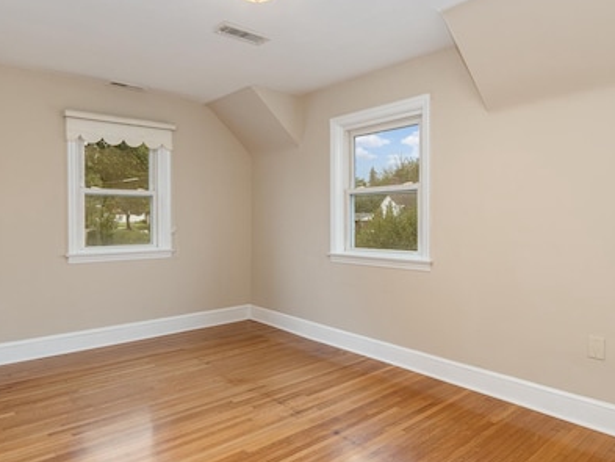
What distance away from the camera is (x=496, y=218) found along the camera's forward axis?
9.98ft

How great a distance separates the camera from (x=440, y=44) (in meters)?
3.16

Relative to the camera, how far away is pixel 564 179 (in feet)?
8.96

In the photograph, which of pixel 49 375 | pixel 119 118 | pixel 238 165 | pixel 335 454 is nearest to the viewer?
pixel 335 454

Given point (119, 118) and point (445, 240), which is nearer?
point (445, 240)

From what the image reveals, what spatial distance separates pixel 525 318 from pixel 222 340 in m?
2.70

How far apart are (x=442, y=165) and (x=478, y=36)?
94 centimetres

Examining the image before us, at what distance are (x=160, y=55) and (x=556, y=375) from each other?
3.56 m

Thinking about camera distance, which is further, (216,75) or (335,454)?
(216,75)

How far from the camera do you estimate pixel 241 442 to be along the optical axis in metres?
2.37

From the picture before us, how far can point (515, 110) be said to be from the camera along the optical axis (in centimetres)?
293

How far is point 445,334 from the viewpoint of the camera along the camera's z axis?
10.9 ft

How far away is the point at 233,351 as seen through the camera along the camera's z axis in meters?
3.96

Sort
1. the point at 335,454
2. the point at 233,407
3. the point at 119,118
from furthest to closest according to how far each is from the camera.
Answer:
the point at 119,118 > the point at 233,407 > the point at 335,454

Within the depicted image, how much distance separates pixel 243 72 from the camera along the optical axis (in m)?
3.75

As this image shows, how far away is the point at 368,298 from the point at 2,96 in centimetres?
351

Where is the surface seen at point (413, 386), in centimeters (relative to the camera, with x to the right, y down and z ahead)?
(77, 113, 321)

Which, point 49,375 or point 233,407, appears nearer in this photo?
point 233,407

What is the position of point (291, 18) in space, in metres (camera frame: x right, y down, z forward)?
(-0.10, -1.34, 2.74)

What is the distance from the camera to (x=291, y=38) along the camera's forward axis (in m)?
3.05

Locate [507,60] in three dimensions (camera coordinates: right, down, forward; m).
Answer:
(1.23, -1.05, 2.72)

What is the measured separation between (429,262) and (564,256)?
93 centimetres

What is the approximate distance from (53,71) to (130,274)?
195 cm
